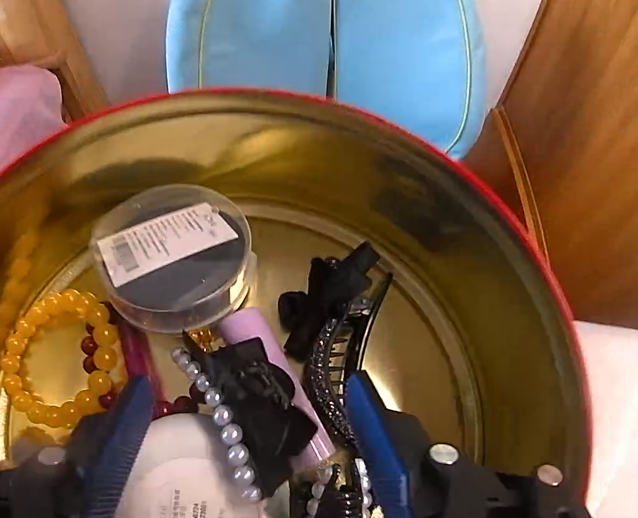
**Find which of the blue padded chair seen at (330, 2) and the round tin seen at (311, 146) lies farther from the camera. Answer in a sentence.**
The blue padded chair, it's more distant.

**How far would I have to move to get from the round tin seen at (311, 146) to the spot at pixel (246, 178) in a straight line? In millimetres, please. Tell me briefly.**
42 mm or so.

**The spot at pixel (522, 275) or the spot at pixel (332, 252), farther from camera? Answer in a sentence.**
I'd go with the spot at pixel (332, 252).

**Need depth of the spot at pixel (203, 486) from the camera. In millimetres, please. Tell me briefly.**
Maybe 123 mm.

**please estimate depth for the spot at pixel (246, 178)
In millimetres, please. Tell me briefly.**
About 187 mm.

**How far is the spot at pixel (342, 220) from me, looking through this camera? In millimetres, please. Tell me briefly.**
197 mm or so.

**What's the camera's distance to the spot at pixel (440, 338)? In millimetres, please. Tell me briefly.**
Somewhere near 191 mm.

